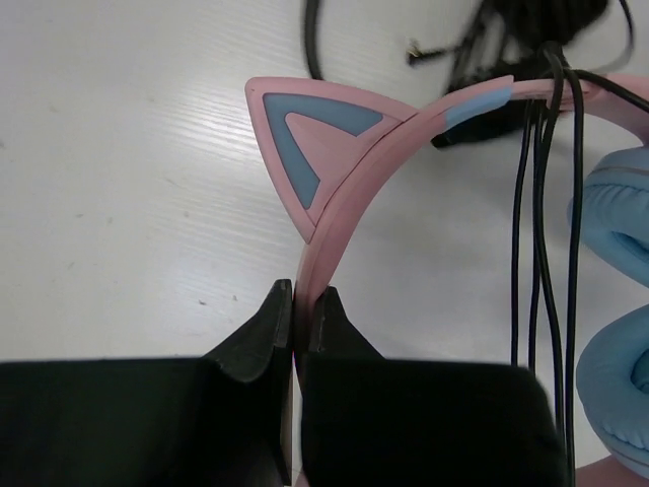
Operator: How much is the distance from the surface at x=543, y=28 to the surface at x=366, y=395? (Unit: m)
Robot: 0.254
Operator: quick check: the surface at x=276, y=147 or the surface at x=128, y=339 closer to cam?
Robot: surface at x=276, y=147
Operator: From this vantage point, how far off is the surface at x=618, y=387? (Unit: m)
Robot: 0.158
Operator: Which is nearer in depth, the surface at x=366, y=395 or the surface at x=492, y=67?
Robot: surface at x=366, y=395
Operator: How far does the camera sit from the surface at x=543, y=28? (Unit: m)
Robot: 0.215
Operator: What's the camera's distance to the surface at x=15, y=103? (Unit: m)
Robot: 0.275
